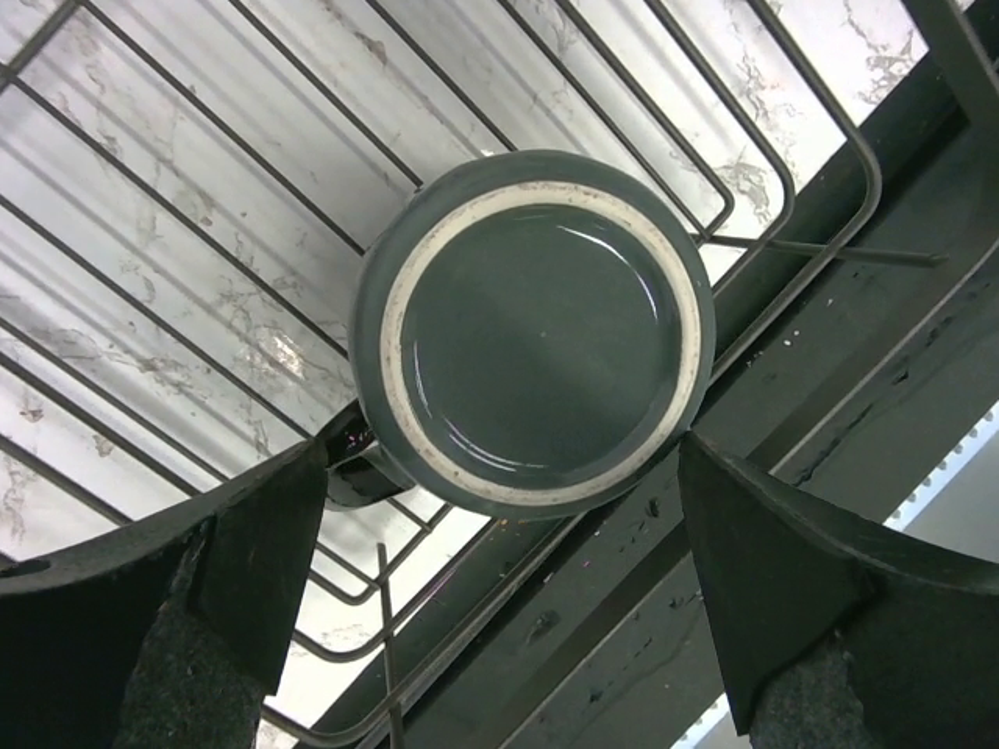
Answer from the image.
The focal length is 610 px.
Horizontal centring check: should the dish rack seen at x=42, y=359 move left or right, with the camera held still?
right
The dark grey mug stays put; if you carried the dish rack seen at x=42, y=359 there, would you move it right or left across the image?
right
To get the dish rack seen at x=42, y=359 over to the dark grey mug, would it have to move closer to the camera or farther from the camera?
closer
